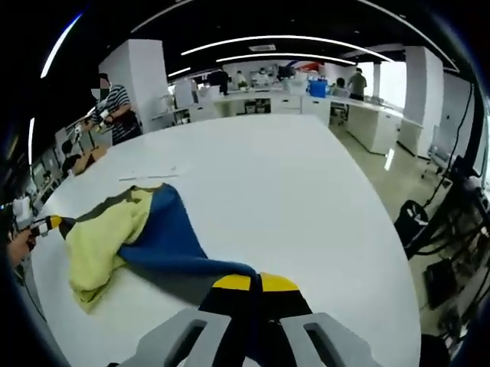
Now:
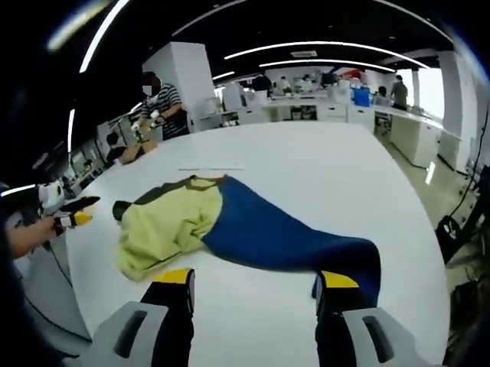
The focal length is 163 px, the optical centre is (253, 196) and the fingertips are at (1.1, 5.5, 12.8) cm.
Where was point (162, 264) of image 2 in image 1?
[105, 288]
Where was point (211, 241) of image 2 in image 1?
[140, 257]
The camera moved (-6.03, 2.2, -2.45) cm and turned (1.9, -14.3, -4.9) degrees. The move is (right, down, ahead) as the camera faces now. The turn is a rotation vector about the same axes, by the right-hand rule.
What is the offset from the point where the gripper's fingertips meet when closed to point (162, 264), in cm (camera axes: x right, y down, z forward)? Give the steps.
Same point in image 1: (105, 288)
Lens distortion: too large to triangulate
Estimated depth ≈ 22.3 cm
Right of the camera ≈ -15.0 cm
Down from the camera ≈ 11.2 cm
Offset = (right, down, depth) − fingertips = (-15.0, 11.2, 22.3) − (1.1, 5.5, 12.8) = (-16.1, 5.7, 9.5) cm
If I closed now, would that point be between the fingertips? no
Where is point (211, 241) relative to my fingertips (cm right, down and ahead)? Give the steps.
Same point in image 1: (140, 257)
Lens distortion: too large to triangulate
Estimated depth ≈ 23.6 cm
Right of the camera ≈ -6.3 cm
Down from the camera ≈ 6.8 cm
Offset = (right, down, depth) − fingertips = (-6.3, 6.8, 23.6) − (1.1, 5.5, 12.8) = (-7.4, 1.3, 10.8) cm
If I closed now, would that point be between the fingertips? no
